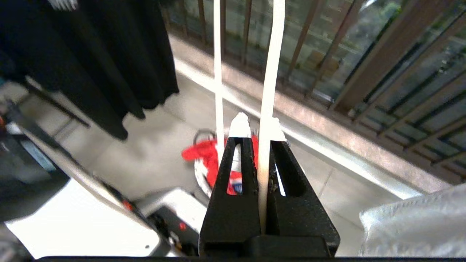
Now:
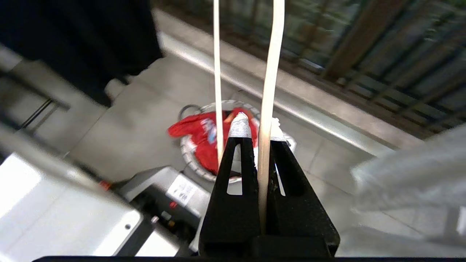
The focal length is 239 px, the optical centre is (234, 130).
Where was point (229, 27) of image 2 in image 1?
[245, 56]
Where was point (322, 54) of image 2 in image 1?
[333, 86]
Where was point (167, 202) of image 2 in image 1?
[176, 223]
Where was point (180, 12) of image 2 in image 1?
[200, 43]
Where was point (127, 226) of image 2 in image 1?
[147, 246]
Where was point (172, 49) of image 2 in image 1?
[190, 75]
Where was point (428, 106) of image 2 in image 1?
[439, 142]
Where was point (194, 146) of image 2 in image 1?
[206, 169]
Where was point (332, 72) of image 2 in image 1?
[343, 103]
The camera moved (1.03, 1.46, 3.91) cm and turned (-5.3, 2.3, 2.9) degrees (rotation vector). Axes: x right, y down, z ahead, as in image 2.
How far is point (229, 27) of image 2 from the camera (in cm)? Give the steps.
In image 1: (245, 56)
Lens distortion: small
With the camera's turn undone = (245, 56) rotated by (5.3, -2.3, -2.9) degrees = (231, 31)
Shift in y = 31 - 27 = 4 px, too small to triangulate
Estimated depth ≈ 116.9 cm
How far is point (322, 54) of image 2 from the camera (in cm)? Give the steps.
In image 1: (333, 86)
Lens distortion: small
With the camera's turn undone = (333, 86) rotated by (5.3, -2.3, -2.9) degrees = (321, 59)
Shift in y = 59 - 54 = 5 px, too small to triangulate
Estimated depth ≈ 104.0 cm
